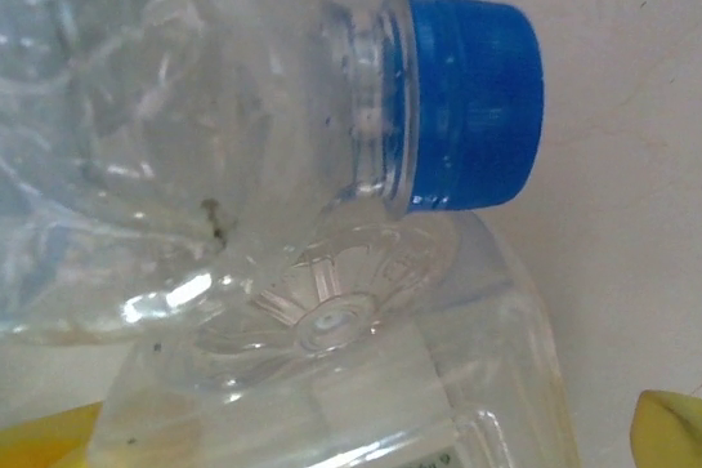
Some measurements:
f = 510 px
To line the blue-capped bottle at pixel 193,102 up vertically with the blue cap at pixel 479,57 in the picture, must the blue-capped bottle at pixel 193,102 slide to the left?
=> no
If this image had been mistakenly mirrored left-to-right, on which side of the blue cap at pixel 479,57 would the blue-capped bottle at pixel 193,102 appear, left or right?
=> right
